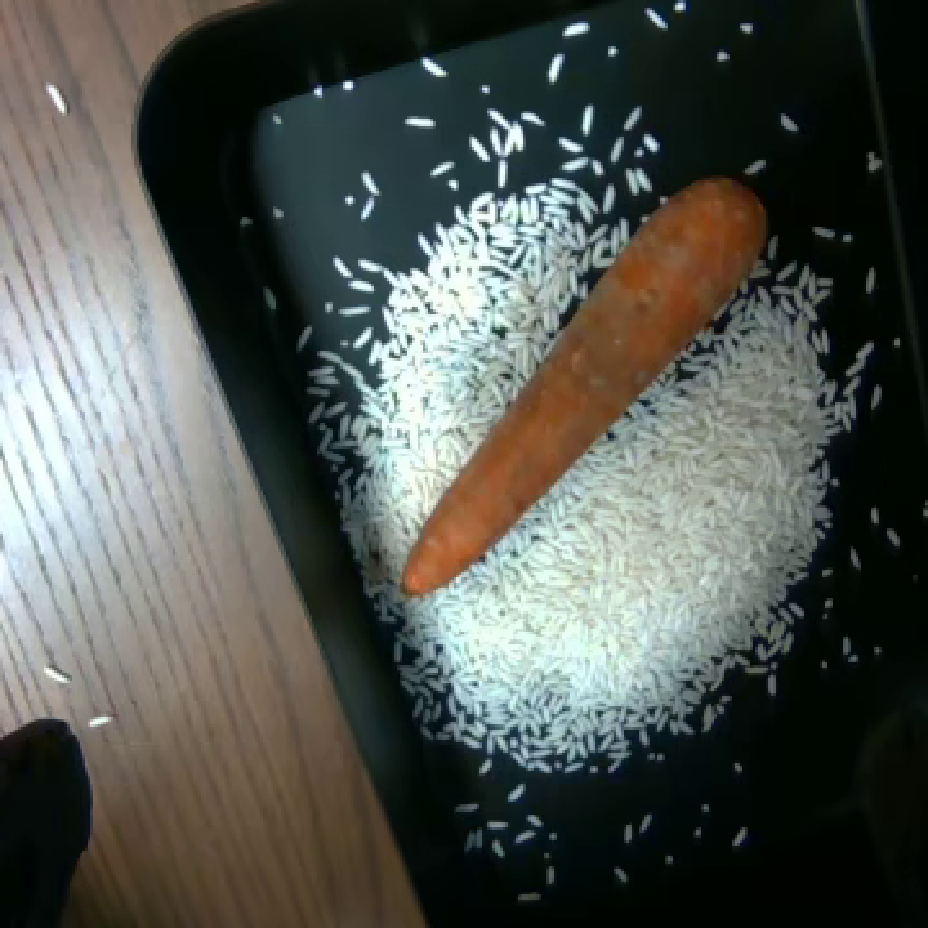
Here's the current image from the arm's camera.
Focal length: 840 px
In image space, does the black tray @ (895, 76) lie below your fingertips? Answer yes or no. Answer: No
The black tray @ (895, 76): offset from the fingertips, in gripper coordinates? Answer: 10.8 cm to the right / 6.8 cm up / 16.2 cm forward
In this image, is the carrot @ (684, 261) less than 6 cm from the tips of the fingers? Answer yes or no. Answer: No
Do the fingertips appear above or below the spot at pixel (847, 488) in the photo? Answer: Below
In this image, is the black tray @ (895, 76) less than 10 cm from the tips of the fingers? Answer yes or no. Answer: No
